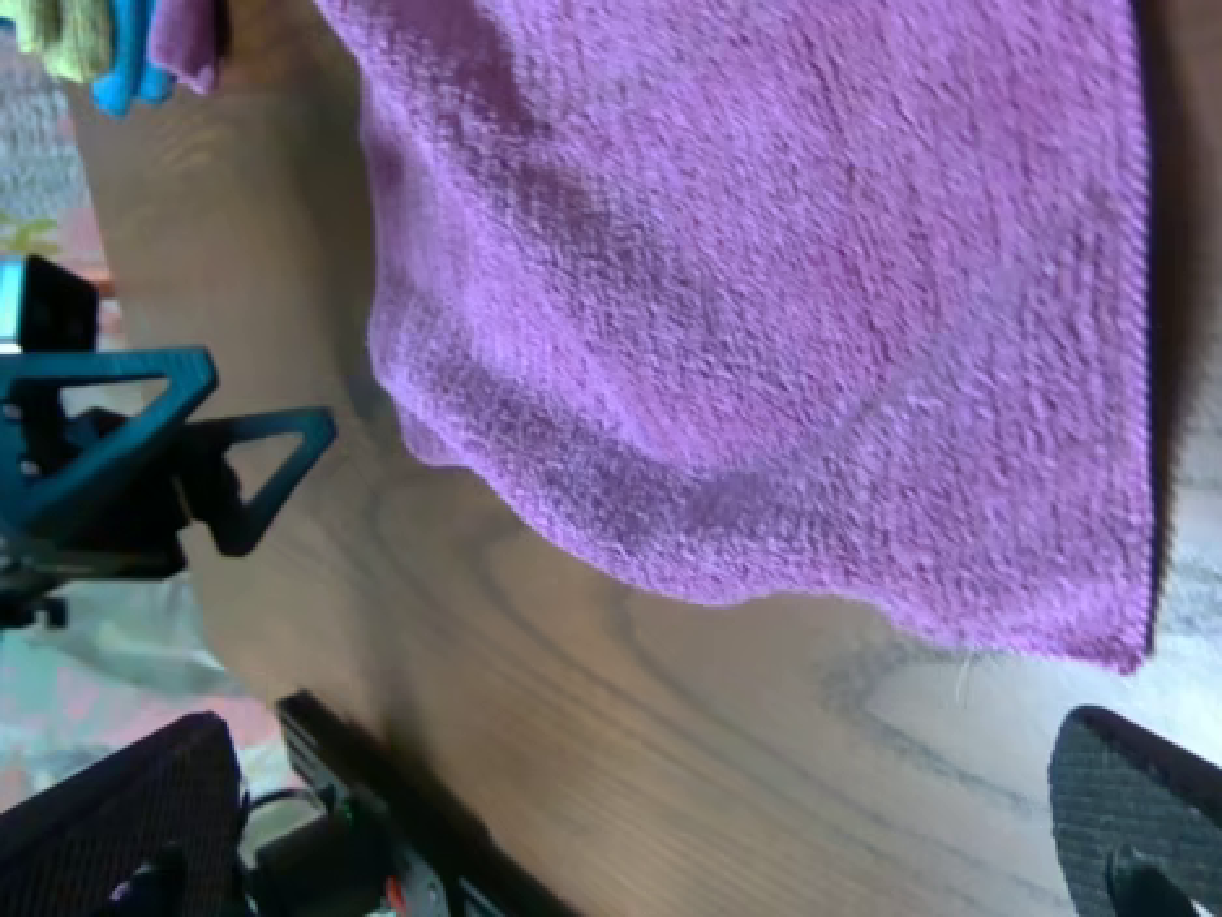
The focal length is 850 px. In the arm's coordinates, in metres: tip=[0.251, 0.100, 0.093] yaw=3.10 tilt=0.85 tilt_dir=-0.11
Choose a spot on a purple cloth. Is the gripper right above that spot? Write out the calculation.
Purple cloth: at (759, 326)
Spot straight below the gripper: (1046, 523)
Gap right in the image ≈ -0.077 m
Gap up in the image ≈ 0.023 m
Image right, in the arm's axes = (cos(yaw), sin(yaw)) = (cos(3.10), sin(3.10)) = (-0.999, 0.042)
Image up, in the arm's axes = (-sin(yaw), cos(yaw)) = (-0.042, -0.999)
Move = gap right × image right + gap up × image up = -0.077 × (-0.999, 0.042) + 0.023 × (-0.042, -0.999) = (0.076, -0.026) m
Target = tip + move = (0.251, 0.100) + (0.076, -0.026) = (0.327, 0.074) m
Distance to move = √(0.076² + (-0.026)²) = 0.080 m
Lined up (within 0.02 m)? 0.080 ≥ 0.02, so no
